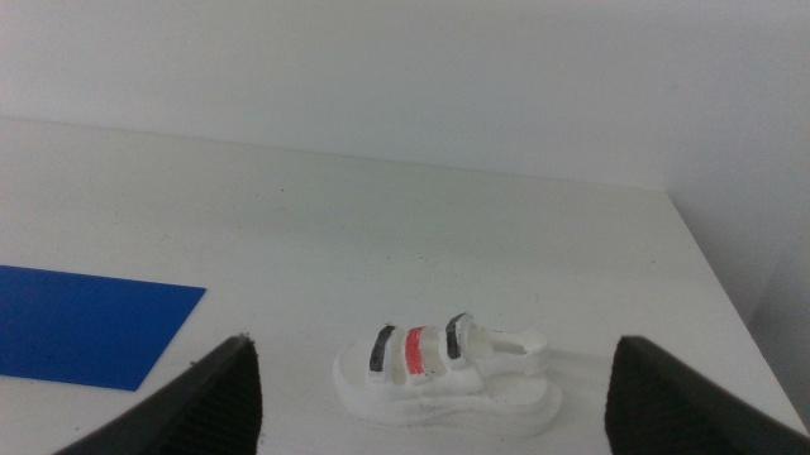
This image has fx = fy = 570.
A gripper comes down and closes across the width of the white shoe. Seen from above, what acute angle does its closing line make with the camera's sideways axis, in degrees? 87 deg
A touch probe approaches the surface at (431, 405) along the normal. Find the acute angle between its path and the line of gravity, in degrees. 86 deg
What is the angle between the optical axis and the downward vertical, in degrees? 62 deg
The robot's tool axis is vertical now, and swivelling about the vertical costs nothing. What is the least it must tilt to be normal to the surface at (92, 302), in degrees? 0 deg
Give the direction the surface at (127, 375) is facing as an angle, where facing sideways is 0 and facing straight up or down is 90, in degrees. 90 deg
